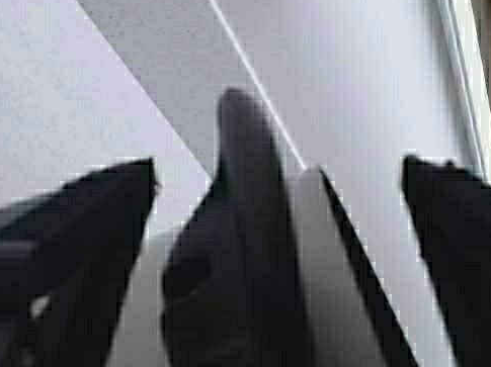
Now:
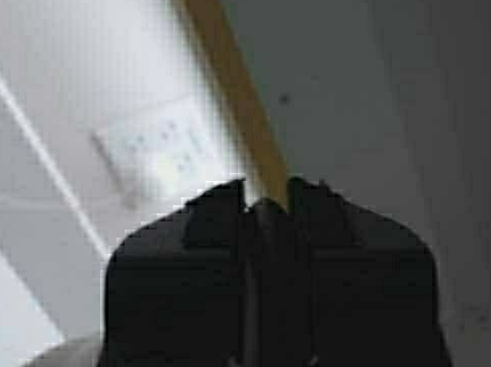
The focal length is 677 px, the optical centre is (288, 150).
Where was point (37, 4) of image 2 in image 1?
out of view
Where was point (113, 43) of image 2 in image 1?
out of view
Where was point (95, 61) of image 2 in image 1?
out of view
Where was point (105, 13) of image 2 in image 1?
out of view
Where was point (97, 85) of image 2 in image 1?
out of view
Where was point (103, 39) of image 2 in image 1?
out of view
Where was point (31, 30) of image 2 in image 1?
out of view
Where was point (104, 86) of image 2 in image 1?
out of view
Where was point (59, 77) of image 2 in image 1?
out of view
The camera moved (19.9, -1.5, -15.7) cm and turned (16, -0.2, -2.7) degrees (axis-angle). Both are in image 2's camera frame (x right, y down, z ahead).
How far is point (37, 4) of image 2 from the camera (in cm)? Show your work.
In image 1: out of view, so can't triangulate
Depth by eye: about 56.1 cm
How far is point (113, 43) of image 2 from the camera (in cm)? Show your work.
In image 1: out of view, so can't triangulate
Depth by eye: about 59.3 cm
